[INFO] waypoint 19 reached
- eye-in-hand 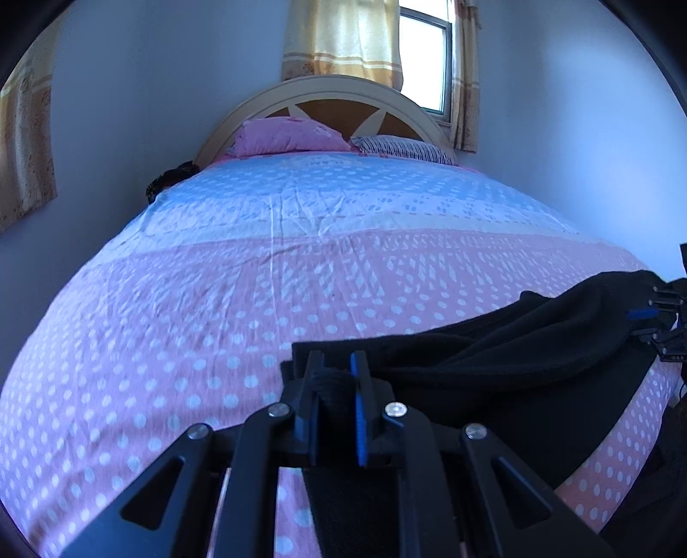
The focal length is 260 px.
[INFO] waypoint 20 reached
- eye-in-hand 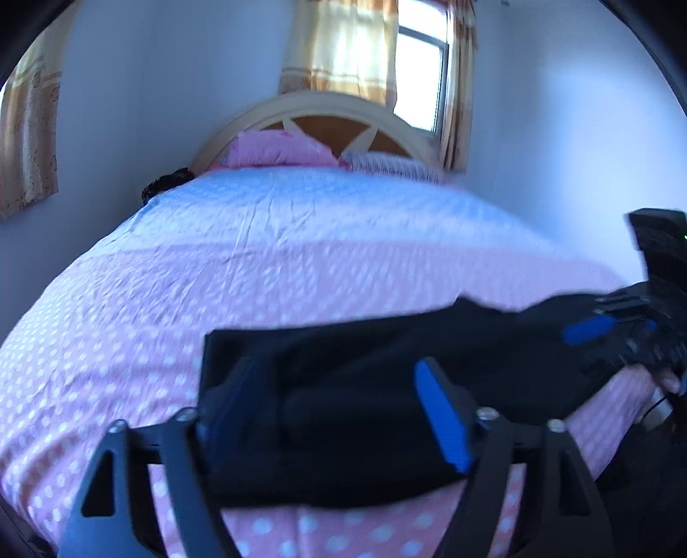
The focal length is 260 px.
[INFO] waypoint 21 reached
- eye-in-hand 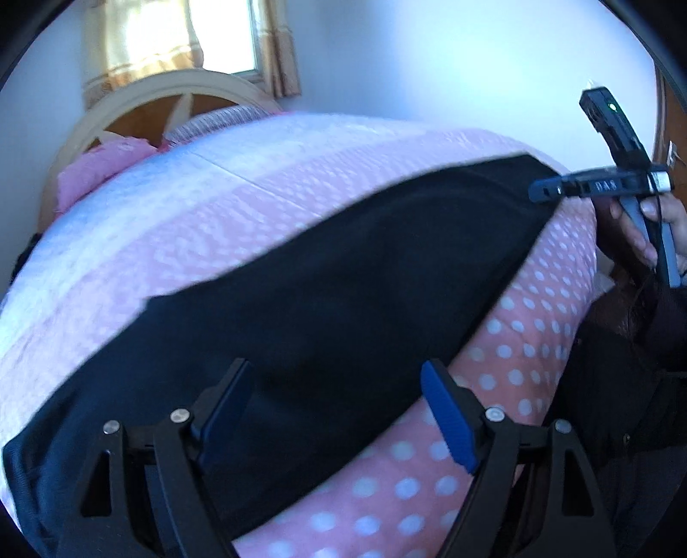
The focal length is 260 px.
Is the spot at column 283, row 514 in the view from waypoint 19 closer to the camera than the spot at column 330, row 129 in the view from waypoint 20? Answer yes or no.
Yes.
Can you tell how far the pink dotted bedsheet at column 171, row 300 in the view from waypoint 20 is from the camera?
Around 245 millimetres.
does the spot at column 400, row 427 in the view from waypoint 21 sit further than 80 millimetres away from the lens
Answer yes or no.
Yes.
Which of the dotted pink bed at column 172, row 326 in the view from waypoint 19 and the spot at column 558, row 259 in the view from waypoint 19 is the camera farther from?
The spot at column 558, row 259 in the view from waypoint 19.
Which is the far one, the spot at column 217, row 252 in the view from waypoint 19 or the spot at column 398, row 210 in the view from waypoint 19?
The spot at column 398, row 210 in the view from waypoint 19.
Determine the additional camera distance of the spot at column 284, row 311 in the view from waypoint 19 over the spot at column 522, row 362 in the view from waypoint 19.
Around 104 millimetres.
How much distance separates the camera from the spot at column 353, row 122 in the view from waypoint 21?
Around 774 millimetres.
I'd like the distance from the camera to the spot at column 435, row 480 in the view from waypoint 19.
Around 47 millimetres.
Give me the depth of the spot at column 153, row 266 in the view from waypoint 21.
Around 243 millimetres.
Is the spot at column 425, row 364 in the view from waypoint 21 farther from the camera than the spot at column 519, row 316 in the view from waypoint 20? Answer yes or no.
No.
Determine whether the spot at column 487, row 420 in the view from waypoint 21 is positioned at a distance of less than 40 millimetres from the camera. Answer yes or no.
No.
